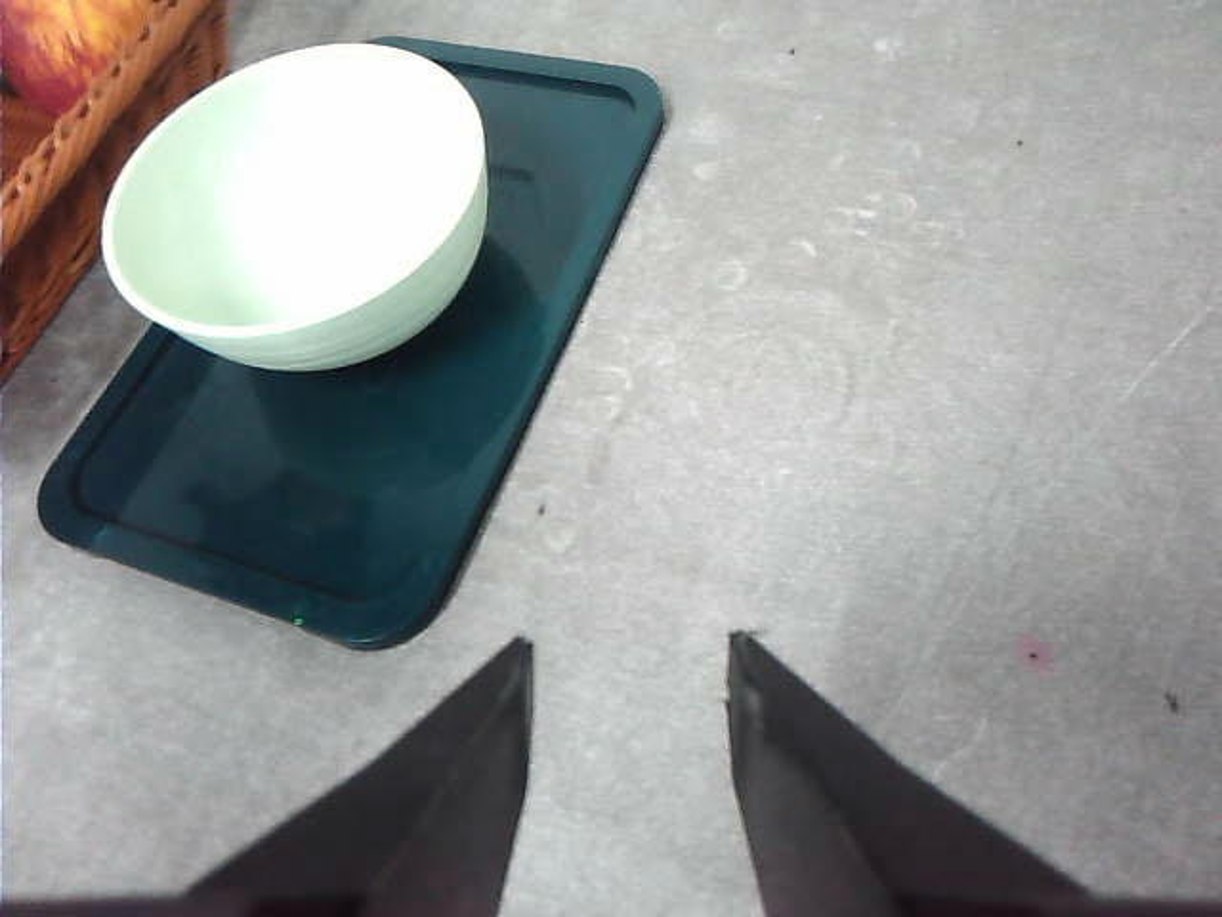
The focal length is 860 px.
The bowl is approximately 129 mm in width.
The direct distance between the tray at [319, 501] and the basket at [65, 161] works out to 159 mm.
